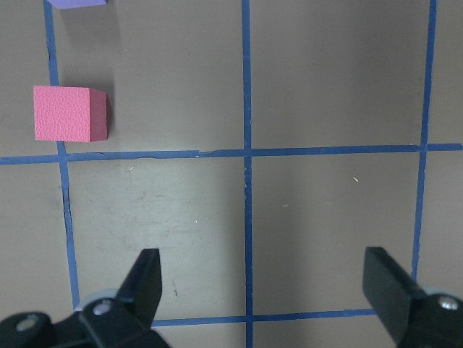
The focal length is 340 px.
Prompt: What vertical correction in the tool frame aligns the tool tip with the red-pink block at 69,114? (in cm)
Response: up 5.8

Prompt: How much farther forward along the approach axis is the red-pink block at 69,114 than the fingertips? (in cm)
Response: 22.4

